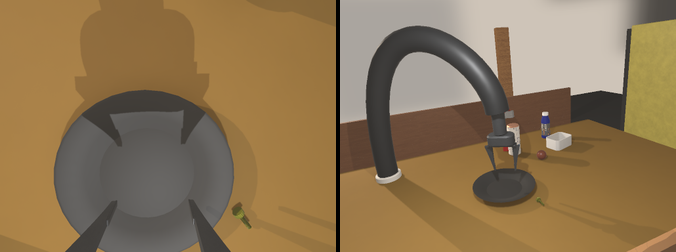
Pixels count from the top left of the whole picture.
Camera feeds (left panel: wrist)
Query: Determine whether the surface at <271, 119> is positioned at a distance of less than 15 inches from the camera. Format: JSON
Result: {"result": true}
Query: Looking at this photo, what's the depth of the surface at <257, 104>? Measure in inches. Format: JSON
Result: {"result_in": 8.7}
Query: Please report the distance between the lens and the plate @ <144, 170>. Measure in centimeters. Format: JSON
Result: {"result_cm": 22.0}
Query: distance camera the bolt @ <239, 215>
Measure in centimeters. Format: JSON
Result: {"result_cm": 22.7}
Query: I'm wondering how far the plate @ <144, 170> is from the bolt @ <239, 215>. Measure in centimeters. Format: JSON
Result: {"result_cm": 13.6}
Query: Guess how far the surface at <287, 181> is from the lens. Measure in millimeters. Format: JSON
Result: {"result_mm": 239}
